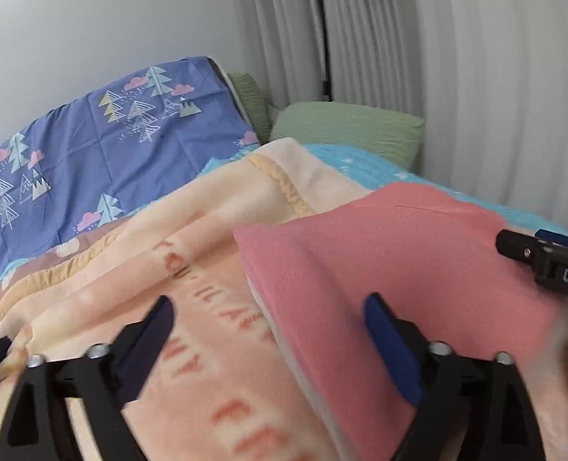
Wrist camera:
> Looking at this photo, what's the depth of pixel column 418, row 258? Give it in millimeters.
~141 millimeters
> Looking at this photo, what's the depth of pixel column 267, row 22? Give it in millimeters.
~894 millimeters
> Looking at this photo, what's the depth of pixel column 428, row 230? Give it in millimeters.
~161 millimeters
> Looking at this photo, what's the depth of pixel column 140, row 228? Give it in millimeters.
~391 millimeters
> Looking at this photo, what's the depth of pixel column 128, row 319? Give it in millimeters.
~282 millimeters
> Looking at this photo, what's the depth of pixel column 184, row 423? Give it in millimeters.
~135 millimeters
